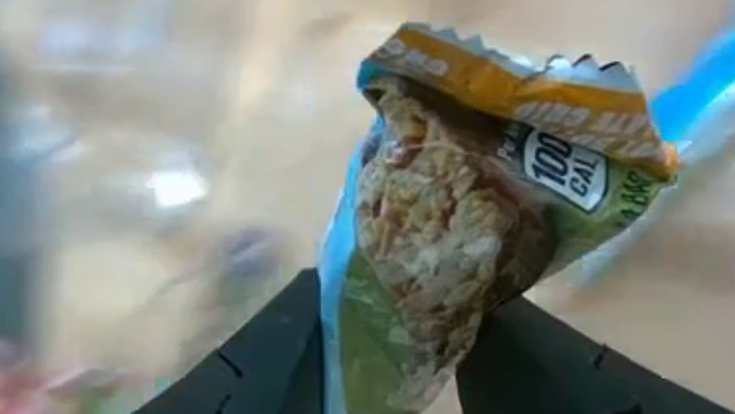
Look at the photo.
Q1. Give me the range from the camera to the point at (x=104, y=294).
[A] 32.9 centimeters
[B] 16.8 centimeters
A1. [A]

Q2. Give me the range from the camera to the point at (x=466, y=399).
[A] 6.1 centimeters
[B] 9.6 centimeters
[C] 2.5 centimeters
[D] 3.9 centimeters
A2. [B]

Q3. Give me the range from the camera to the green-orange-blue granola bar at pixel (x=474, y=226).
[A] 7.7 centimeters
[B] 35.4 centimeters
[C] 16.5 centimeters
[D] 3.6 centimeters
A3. [A]

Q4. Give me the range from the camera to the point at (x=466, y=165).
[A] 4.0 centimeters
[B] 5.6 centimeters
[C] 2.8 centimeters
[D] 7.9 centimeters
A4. [D]

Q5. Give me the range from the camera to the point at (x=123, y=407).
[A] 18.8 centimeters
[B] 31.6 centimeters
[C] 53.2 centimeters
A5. [B]

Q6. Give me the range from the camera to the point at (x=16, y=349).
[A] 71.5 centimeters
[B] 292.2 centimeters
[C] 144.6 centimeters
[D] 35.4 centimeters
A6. [D]

